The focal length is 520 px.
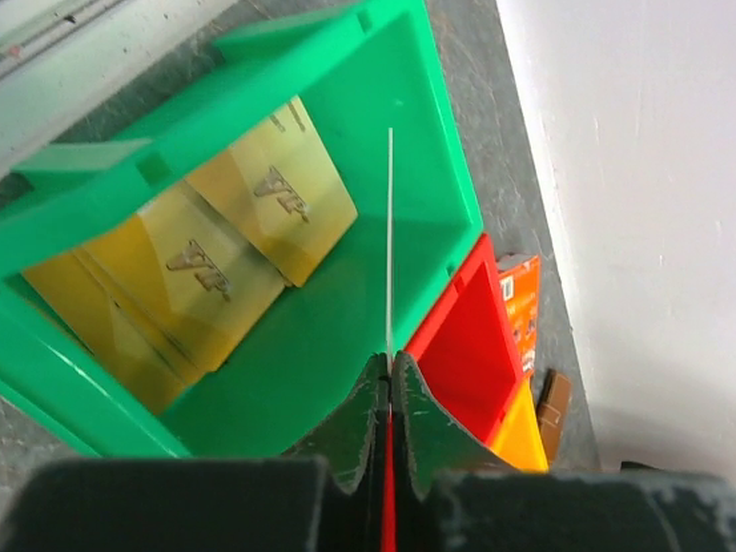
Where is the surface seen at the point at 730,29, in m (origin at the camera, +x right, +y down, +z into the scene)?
(0.253, -0.172, 0.348)

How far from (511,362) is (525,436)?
0.061 m

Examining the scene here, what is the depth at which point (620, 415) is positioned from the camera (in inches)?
31.77

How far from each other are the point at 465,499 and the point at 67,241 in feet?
0.375

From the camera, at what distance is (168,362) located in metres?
0.211

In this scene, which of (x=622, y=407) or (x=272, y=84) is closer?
(x=272, y=84)

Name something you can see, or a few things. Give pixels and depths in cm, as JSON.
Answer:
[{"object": "credit card", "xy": [389, 224], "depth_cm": 25.2}, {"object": "green bin", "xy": [401, 37], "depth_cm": 19.0}]

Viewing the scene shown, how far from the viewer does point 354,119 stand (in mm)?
227

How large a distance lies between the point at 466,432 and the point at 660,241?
524 millimetres

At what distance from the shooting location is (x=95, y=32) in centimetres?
18.7

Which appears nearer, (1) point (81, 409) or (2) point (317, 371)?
(1) point (81, 409)

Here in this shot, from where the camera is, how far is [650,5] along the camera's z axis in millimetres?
361

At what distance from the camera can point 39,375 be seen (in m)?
0.143

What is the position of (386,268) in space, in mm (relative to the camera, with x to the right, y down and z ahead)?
(9, -4, 235)

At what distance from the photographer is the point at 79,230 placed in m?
0.117

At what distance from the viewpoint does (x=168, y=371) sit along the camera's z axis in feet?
0.694

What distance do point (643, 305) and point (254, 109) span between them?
58.6 cm

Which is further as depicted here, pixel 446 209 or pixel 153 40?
pixel 446 209
